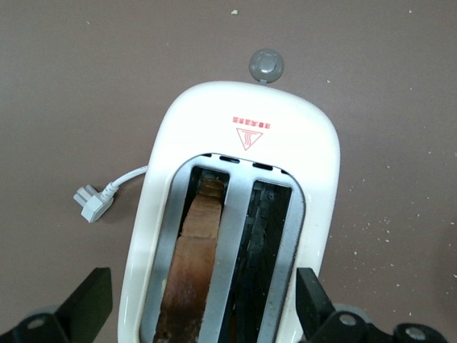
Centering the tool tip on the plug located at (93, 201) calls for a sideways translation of 5 in to the left.
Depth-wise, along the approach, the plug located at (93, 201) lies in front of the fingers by 7 in.
